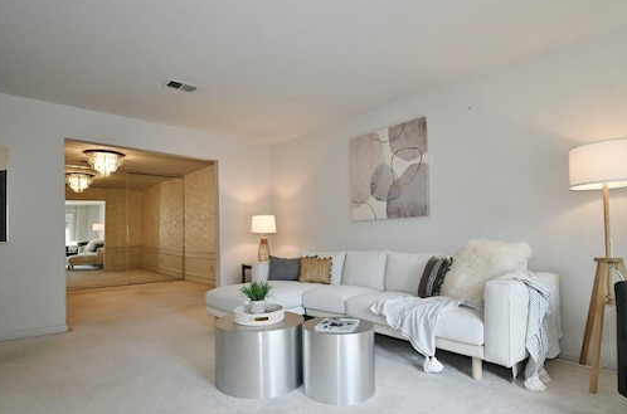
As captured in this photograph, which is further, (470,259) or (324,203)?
(324,203)

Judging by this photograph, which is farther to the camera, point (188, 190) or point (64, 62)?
point (188, 190)

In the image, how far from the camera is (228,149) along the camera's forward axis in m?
5.43

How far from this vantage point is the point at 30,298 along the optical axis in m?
3.71

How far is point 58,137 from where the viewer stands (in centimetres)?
401

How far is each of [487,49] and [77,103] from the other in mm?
4069

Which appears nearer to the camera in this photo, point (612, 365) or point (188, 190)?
point (612, 365)

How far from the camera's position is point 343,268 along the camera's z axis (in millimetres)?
4049

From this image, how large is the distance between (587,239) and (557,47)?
153 cm

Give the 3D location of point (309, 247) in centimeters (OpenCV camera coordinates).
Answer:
(-6, 58, 517)

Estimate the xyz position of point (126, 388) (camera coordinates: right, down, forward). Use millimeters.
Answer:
(-1221, 1185, 2305)

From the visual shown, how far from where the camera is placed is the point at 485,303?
7.79ft

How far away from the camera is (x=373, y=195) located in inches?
170

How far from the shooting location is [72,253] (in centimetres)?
595

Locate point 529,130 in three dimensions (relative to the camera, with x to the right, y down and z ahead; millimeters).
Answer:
(1822, -640, 3181)

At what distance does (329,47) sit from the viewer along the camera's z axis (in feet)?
9.60

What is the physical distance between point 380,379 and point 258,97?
294 centimetres

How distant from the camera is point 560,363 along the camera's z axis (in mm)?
2762

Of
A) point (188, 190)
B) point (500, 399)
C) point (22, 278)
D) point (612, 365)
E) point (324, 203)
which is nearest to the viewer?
point (500, 399)

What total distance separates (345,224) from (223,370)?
108 inches

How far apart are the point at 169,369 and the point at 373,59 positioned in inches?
116

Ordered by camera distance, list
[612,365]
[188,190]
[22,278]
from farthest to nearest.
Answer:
[188,190] → [22,278] → [612,365]

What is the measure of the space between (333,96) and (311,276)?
1.94 meters
